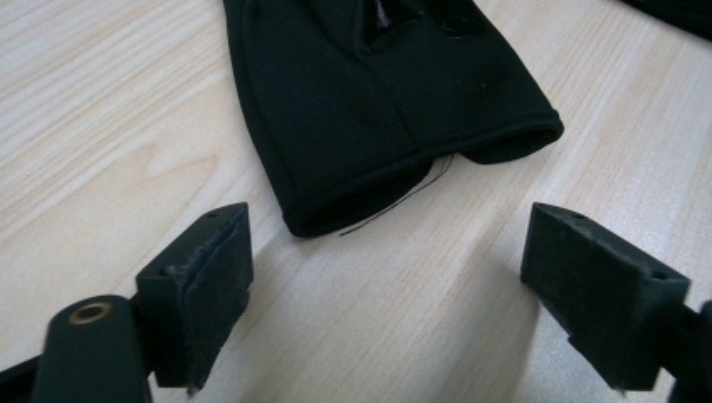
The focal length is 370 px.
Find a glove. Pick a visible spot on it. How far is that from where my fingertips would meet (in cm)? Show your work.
Where the fingertips would meet: at (387, 225), depth ≈ 11.4 cm
Glove: at (387, 84), depth ≈ 10.7 cm
Ahead = object depth - fingertip depth = 10.7 - 11.4 = -0.7 cm
Right of the fingertips ≈ -0.1 cm
Down from the fingertips ≈ -4.2 cm
Distance = √(ahead² + right² + down²) = √((-0.7)² + (-0.1)² + (-4.2)²) = 4.3 cm
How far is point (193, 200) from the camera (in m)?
0.118
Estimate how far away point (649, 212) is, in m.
0.116
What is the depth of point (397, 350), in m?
0.098
